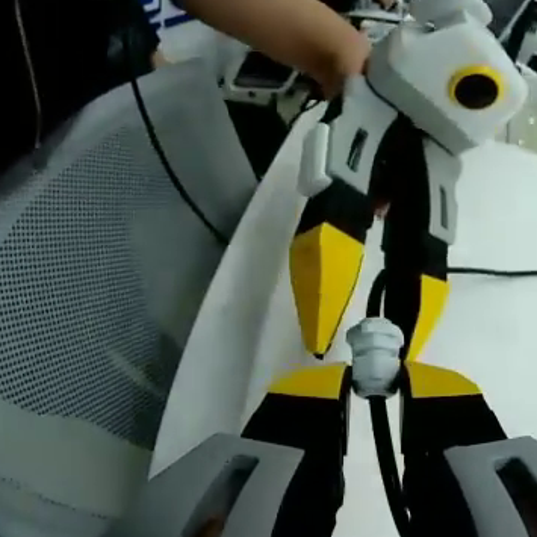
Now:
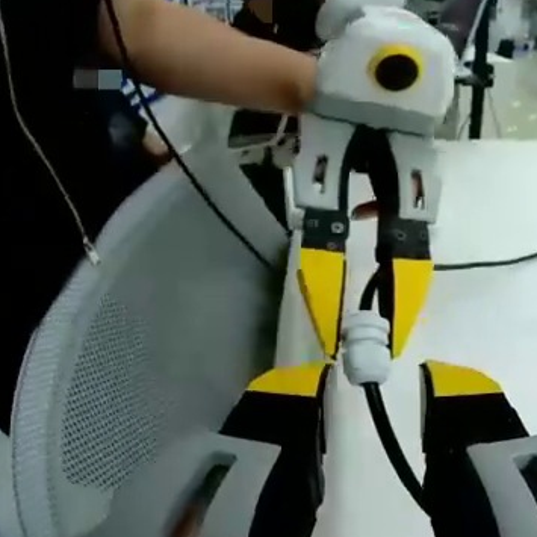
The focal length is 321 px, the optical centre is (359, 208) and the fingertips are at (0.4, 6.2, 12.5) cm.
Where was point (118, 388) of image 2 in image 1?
[30, 301]
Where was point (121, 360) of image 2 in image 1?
[41, 270]
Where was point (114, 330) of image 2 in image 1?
[39, 237]
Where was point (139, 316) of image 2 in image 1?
[72, 228]
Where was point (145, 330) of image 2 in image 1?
[71, 245]
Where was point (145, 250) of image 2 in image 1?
[94, 157]
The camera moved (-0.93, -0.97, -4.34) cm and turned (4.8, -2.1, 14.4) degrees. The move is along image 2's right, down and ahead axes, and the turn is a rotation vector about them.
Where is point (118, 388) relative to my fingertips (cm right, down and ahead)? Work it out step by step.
Match in image 1: (30, 301)
Lens distortion: too large to triangulate
Depth by eye: about 15.4 cm
Right of the camera: about -17.3 cm
Down from the camera: about 13.0 cm
Offset = (right, down, depth) - fingertips = (-17.3, 13.0, 15.4) - (0.4, 6.2, 12.5) = (-17.7, 6.8, 2.9) cm
Is that point where the fingertips would close? no
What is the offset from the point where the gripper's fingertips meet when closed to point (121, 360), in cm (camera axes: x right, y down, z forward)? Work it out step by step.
Match in image 1: (41, 270)
Lens distortion: too large to triangulate
Depth by eye: about 16.8 cm
Right of the camera: about -17.6 cm
Down from the camera: about 11.3 cm
Offset = (right, down, depth) - fingertips = (-17.6, 11.3, 16.8) - (0.4, 6.2, 12.5) = (-18.0, 5.1, 4.3) cm
Is that point where the fingertips would close? no
